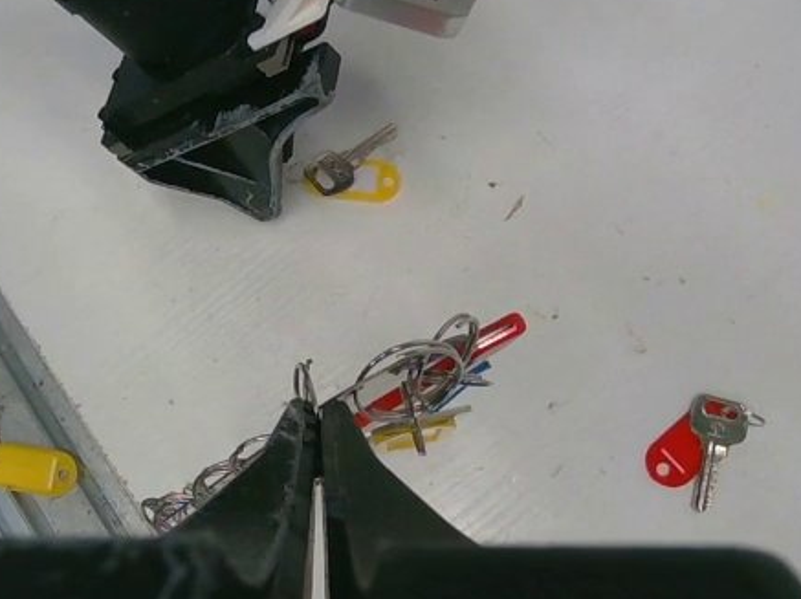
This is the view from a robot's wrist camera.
hey, quick one: which side does the red tag located at (677, 453) need to scoot toward to be centred horizontally in the picture?
=> Left.
left or right: which way does the small silver key located at (334, 167) go to reach the red tag located at (677, 453)?
=> Right.
left or right: which way does the yellow-tagged key located at (13, 466) go to reach the red tag located at (677, 453)?
=> Right.
Which side is the yellow tag located at (387, 178) on compared to the yellow-tagged key located at (13, 466) in the image, right or left?
=> Right.
Image-space vertical direction needed to move the small silver key located at (334, 167) onto the yellow-tagged key located at (13, 466): up or down?
=> Down.
In this gripper camera view, is the red tag located at (677, 453) narrow enough to fit between fingers that open to 2.1 inches?
=> Yes.
